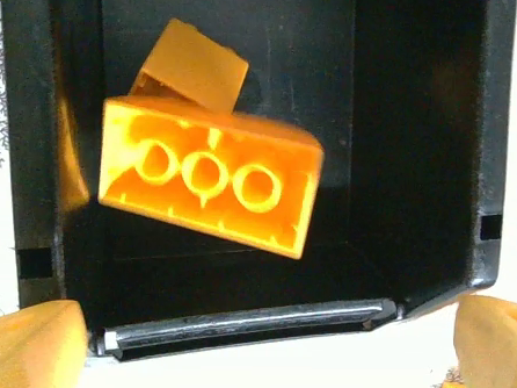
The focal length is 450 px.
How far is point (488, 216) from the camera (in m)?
0.120
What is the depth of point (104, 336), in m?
0.133
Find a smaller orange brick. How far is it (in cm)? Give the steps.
Location: (189, 65)
Opposite edges: (150, 54), (239, 94)
Size in pixels = √((239 - 150)² + (94 - 54)²) = 98 px
Physical size ≈ 3.2 cm
Distance = focal length × physical size / size in pixels = 450 × 3.2 / 98 = 14.7 cm
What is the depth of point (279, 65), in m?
0.178
